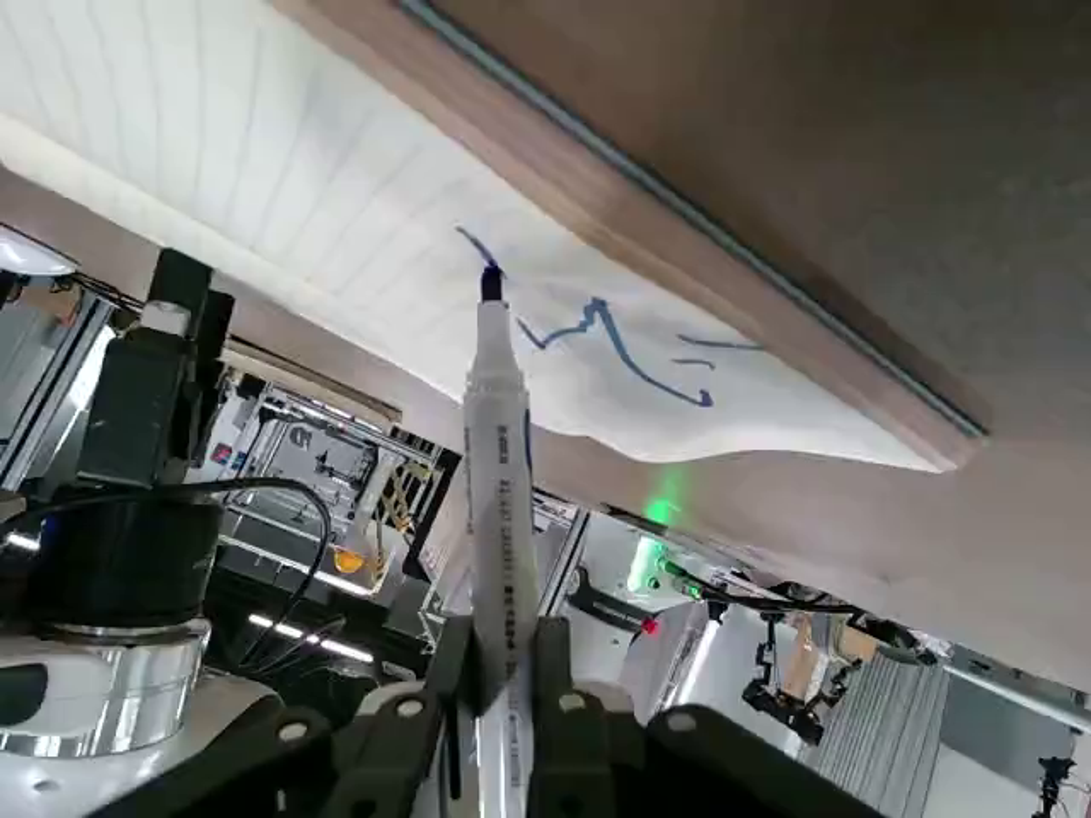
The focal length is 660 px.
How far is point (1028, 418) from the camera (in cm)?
11.8
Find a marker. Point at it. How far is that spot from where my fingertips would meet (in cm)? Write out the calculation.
Where the fingertips would meet: at (511, 643), depth: about 15.6 cm
Marker: at (498, 416), depth: about 13.3 cm
Forward = object depth - fingertip depth = 13.3 - 15.6 = -2.3 cm
Right of the fingertips: about -0.1 cm
Down from the fingertips: about -5.4 cm
Distance = sqrt(forward^2 + right^2 + down^2) = sqrt((-2.3)^2 + (-0.1)^2 + (-5.4)^2) = 5.9 cm
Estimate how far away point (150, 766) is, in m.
0.300
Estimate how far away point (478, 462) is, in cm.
13.4
